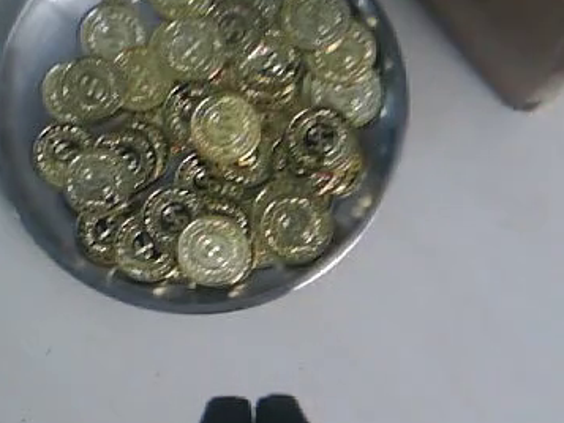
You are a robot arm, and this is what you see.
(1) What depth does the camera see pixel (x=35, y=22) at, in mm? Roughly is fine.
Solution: 379
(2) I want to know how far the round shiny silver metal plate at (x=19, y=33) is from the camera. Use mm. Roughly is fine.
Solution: 377
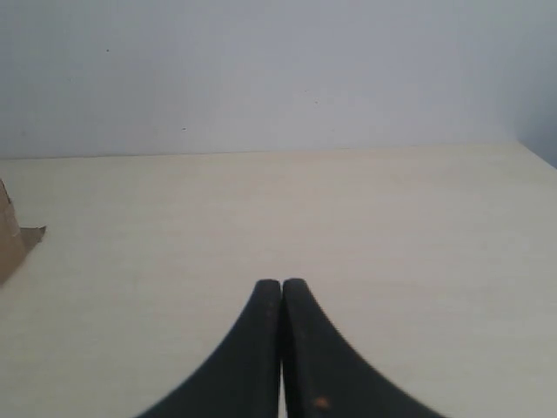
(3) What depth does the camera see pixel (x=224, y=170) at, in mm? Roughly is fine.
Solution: 641
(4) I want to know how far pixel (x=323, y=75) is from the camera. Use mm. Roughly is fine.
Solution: 645
